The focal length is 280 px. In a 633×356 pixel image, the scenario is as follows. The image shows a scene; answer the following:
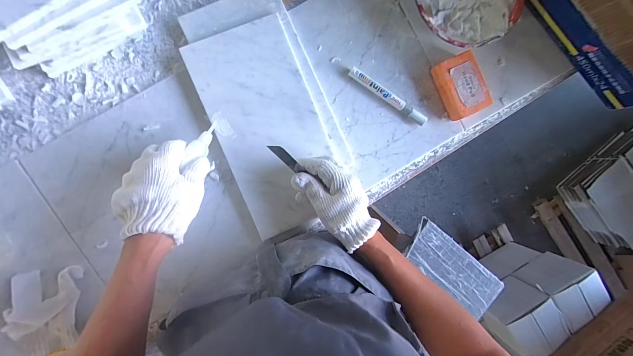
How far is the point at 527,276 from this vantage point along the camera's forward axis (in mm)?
986

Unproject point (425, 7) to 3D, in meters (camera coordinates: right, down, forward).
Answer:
(0.161, -0.253, 0.415)

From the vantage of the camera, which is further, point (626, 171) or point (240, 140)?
point (626, 171)

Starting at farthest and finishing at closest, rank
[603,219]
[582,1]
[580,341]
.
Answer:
[603,219] → [580,341] → [582,1]

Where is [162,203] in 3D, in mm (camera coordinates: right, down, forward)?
(-166, 28, 304)

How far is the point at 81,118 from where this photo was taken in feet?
1.395

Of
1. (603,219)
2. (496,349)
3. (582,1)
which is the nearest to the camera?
(496,349)

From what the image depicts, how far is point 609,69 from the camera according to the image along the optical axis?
46.2 centimetres

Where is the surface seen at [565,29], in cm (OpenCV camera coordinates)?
(41.0, -24.5, 46.2)

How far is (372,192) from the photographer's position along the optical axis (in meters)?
0.471

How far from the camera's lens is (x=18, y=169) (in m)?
0.410

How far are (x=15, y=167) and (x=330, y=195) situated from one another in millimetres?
458

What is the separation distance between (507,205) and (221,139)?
1.458 metres

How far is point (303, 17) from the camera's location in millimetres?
438

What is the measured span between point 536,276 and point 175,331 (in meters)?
1.110

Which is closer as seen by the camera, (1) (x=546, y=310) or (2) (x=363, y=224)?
(2) (x=363, y=224)

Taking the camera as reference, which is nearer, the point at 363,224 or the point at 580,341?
the point at 363,224

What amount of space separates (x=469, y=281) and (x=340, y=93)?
53.5 cm

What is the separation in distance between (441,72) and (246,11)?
0.314 meters

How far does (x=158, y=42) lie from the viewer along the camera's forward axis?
1.413ft

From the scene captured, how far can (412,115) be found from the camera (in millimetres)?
450

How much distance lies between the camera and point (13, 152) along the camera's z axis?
41.6 centimetres

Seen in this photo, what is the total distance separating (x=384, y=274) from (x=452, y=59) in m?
0.341
